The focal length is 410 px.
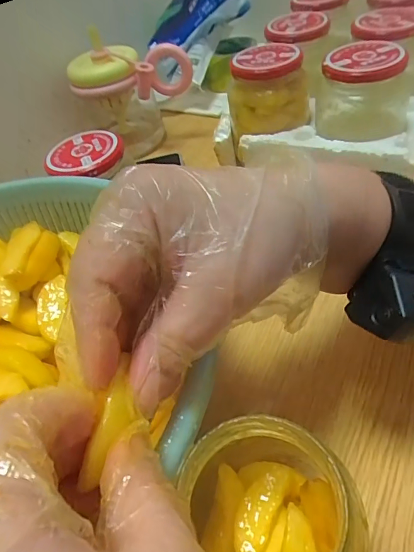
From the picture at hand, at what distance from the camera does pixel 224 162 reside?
488 millimetres

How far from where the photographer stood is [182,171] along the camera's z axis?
16.0cm

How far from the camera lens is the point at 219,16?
66.0 centimetres

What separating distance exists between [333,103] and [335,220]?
235 mm

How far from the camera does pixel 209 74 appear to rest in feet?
2.256

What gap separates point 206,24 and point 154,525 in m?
0.716

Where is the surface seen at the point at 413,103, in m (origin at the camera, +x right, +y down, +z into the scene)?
(0.206, -0.172, 0.408)

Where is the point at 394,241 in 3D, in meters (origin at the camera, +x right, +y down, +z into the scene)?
(0.099, -0.019, 0.217)

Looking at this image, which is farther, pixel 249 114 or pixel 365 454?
pixel 249 114

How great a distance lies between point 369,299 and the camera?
20.4cm

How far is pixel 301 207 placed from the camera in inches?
6.98

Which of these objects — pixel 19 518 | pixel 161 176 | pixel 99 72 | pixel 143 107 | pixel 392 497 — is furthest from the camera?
pixel 143 107

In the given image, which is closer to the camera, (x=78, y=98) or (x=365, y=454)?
(x=365, y=454)

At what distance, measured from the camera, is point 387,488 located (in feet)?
0.830

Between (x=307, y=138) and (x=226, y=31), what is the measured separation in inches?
16.01

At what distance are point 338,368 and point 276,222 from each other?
0.186 metres

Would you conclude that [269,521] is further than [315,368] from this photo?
No

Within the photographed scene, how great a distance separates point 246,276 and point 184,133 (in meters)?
0.535

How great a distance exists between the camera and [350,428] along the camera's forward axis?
28.3 centimetres

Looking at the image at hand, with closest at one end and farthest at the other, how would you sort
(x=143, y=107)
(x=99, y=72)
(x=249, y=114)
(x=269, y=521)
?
(x=269, y=521), (x=249, y=114), (x=99, y=72), (x=143, y=107)

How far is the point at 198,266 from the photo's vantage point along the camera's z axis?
15.2cm

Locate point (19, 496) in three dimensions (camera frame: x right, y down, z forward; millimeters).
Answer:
(-40, 47, 87)

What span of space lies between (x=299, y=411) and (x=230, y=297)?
17.8 centimetres
